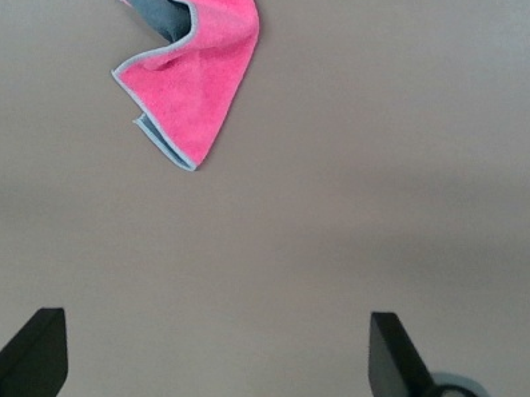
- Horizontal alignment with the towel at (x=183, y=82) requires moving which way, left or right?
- To line up with the towel at (x=183, y=82), the gripper must shift left.
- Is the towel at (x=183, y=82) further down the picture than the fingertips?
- No.
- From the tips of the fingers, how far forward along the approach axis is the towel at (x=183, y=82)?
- Moving straight along its axis, the tool tip reaches the level of the towel at (x=183, y=82) after 39.1cm.
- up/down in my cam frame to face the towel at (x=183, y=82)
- In image space, the end effector points at the towel at (x=183, y=82) after moving up.
